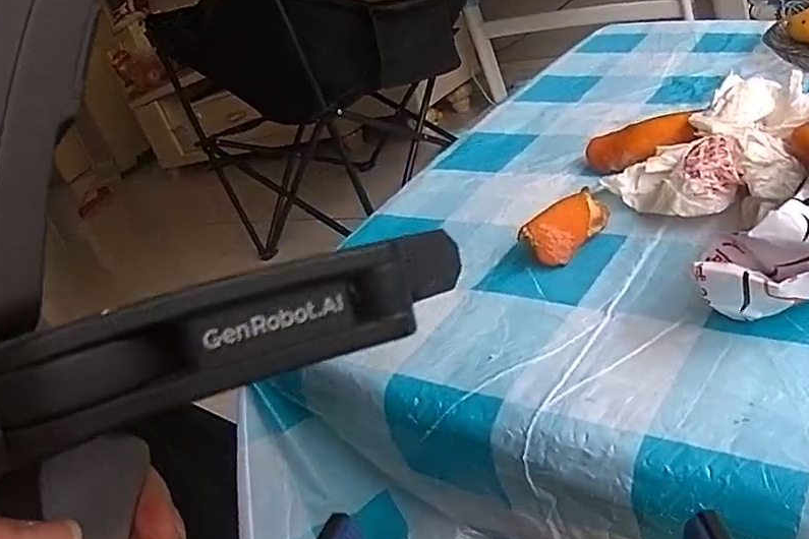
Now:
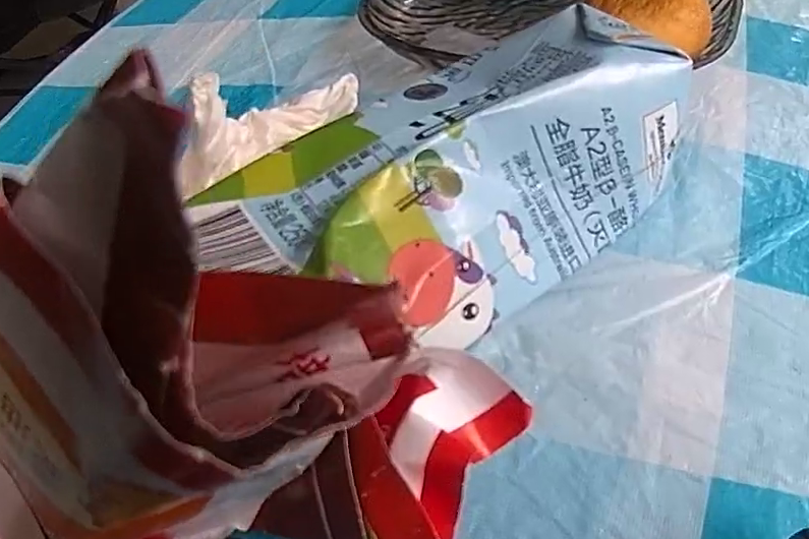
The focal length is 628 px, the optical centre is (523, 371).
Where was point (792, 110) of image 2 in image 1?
out of view
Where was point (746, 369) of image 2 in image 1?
out of view
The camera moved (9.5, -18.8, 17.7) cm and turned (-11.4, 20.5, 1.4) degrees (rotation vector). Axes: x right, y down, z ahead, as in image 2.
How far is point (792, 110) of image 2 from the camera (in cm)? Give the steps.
In image 1: out of view, so can't triangulate
Depth by eye: about 19.0 cm
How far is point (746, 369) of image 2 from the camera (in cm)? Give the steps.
In image 1: out of view, so can't triangulate
Depth by eye: about 13.2 cm
